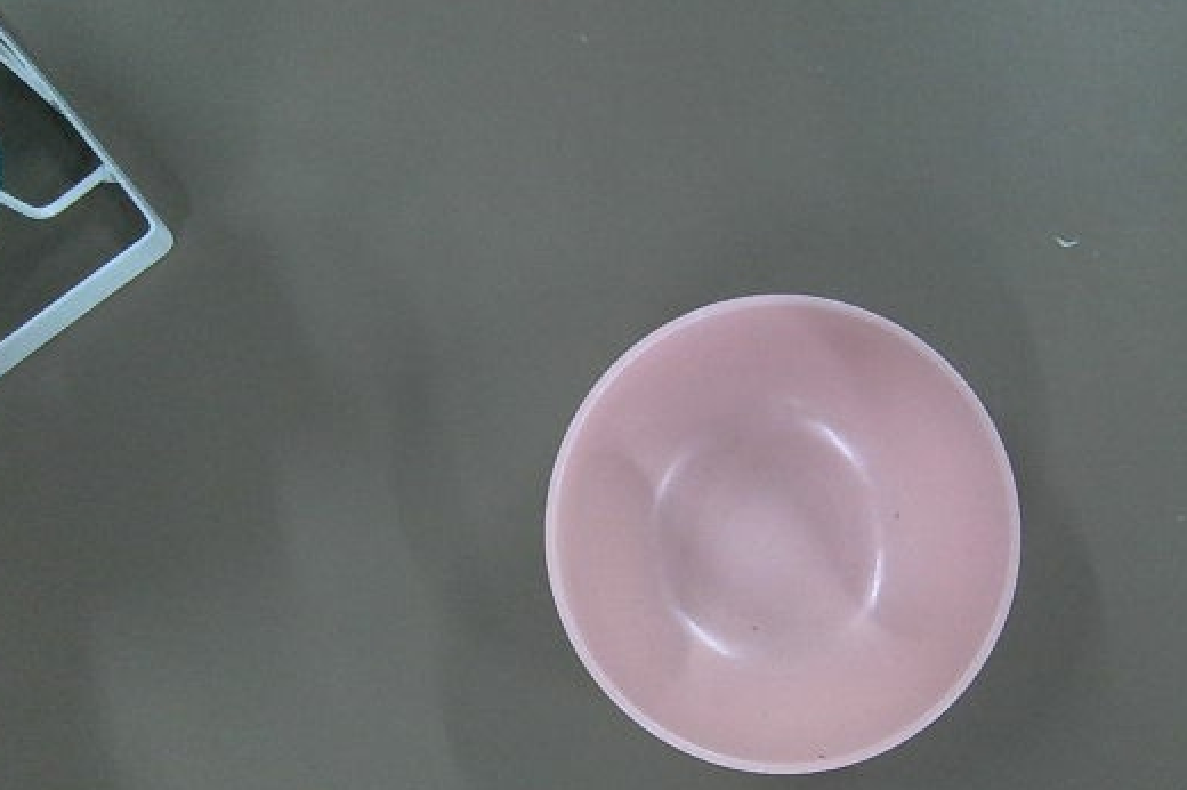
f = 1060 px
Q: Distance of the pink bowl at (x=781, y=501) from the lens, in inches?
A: It's roughly 13.8 inches from the lens.
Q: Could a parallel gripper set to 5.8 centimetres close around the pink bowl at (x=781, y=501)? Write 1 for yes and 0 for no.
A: 0
